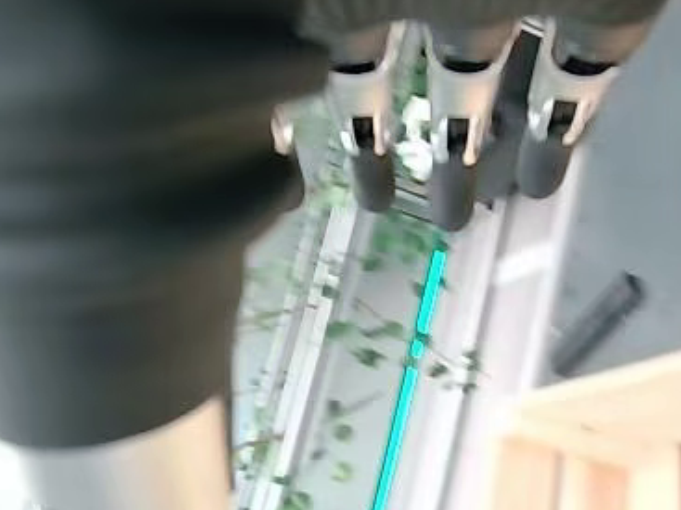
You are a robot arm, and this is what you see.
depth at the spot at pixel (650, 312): 447 mm
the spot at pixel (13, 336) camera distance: 72 mm
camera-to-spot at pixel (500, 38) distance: 132 mm
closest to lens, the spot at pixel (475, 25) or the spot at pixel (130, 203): The spot at pixel (130, 203)
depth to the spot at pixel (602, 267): 535 mm
